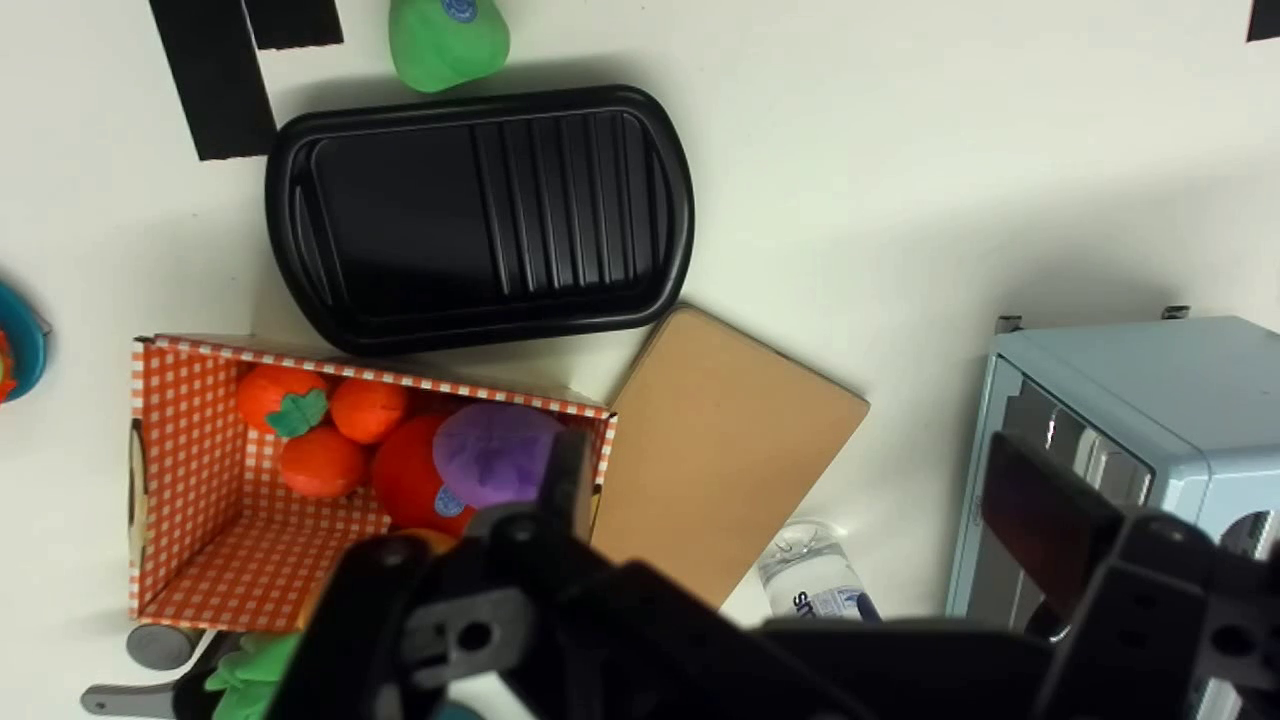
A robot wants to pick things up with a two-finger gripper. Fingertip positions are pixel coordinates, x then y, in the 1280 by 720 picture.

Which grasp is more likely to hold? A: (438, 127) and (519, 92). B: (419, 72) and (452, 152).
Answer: B

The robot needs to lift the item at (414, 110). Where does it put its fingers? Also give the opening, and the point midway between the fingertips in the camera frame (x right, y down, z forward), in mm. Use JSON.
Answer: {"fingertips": [[472, 61], [484, 155]], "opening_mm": 54, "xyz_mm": [-100, -153, 445]}

